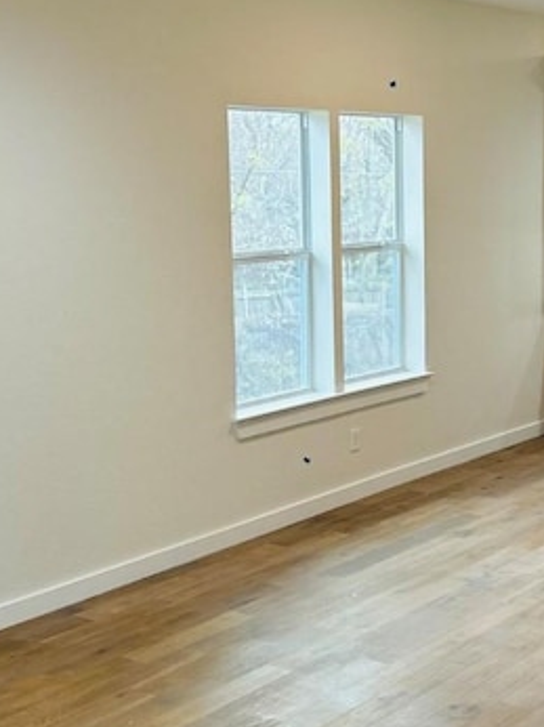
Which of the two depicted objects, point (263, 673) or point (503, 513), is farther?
point (503, 513)

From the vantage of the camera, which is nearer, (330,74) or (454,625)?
(454,625)

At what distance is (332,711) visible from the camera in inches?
155

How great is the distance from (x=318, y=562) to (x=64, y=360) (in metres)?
1.42

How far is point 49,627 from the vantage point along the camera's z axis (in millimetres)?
4831

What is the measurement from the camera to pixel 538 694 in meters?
3.99

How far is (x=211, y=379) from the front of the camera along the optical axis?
18.2 feet

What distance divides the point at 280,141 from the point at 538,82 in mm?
2349

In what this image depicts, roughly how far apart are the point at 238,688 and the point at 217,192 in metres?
2.26

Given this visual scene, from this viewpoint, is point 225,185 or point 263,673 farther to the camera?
point 225,185

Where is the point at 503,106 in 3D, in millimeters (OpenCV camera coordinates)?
(1374, -1534, 7247)

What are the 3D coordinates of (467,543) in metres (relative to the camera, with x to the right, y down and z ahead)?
(0.89, 0.82, 5.63)

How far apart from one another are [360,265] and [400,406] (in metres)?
0.79

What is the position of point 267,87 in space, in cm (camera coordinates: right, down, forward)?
(-2, -127, 568)

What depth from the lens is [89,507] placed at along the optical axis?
5102 millimetres

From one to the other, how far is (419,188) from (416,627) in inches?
111

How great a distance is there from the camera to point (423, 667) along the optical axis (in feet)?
14.0

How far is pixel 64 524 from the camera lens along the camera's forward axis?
502 cm

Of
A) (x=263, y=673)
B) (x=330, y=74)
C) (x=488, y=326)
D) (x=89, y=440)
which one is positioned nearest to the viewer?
(x=263, y=673)

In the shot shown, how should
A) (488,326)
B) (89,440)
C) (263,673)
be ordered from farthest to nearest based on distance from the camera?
(488,326) → (89,440) → (263,673)

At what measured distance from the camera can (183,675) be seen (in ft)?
14.1

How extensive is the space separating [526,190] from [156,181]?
3.08 meters

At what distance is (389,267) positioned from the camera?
6.73m
